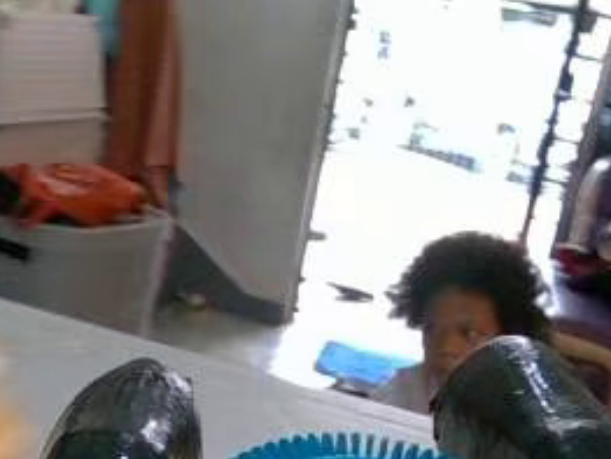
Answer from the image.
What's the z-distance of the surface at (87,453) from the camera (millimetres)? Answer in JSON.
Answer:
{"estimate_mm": 72}
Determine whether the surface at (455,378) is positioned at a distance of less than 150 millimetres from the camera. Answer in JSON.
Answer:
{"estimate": true}
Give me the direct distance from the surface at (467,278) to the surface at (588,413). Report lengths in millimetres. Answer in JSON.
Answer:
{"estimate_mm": 1189}
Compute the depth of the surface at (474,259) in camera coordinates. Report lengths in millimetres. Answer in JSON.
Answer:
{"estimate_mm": 1255}
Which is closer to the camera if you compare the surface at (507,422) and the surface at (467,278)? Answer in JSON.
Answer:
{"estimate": "surface at (507,422)"}
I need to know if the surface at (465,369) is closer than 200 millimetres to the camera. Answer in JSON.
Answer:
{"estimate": true}
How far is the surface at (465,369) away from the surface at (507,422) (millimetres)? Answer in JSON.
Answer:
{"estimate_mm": 16}
